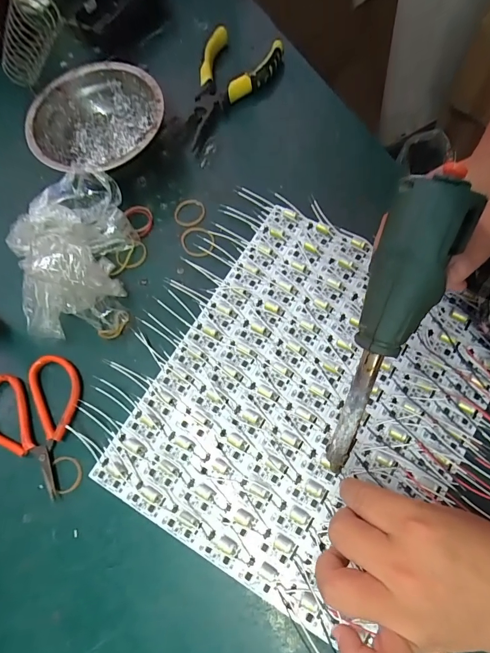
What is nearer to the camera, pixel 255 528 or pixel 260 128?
pixel 255 528

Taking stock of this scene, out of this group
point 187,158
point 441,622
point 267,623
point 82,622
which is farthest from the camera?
point 187,158

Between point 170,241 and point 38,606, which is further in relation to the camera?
point 170,241

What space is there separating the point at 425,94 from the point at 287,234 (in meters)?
0.913

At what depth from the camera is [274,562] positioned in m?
0.223

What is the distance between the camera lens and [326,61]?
791mm

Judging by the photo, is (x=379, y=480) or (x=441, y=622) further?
(x=379, y=480)

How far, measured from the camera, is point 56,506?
0.891ft

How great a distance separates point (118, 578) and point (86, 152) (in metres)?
0.386

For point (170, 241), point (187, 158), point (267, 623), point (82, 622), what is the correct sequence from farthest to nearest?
point (187, 158), point (170, 241), point (82, 622), point (267, 623)

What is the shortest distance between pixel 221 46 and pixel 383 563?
1.612 feet

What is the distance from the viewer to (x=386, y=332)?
0.184 m

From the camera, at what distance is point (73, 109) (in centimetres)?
41.7

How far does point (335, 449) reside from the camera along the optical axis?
215 mm

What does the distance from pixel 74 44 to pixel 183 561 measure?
1.790 feet

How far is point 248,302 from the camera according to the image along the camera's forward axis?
319mm

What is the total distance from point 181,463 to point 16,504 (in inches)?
5.34

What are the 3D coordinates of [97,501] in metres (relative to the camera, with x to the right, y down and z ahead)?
(-0.112, 0.141, 0.267)

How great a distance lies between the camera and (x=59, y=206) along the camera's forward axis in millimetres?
340

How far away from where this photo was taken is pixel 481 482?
0.216m

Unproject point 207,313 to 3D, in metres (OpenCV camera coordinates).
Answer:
(-0.028, -0.004, 0.321)

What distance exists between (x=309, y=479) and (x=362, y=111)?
1.014 metres

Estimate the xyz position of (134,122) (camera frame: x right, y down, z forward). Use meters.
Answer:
(-0.105, -0.196, 0.423)
